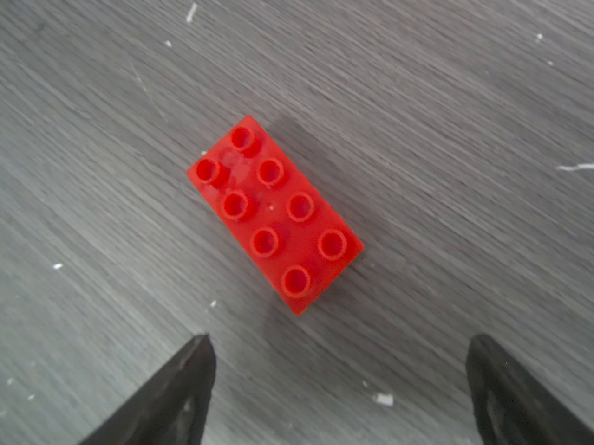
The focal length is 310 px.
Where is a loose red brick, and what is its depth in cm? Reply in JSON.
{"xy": [275, 212], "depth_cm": 10.3}
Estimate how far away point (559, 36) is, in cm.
13.4
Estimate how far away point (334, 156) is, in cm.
12.7
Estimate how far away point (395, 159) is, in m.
0.13
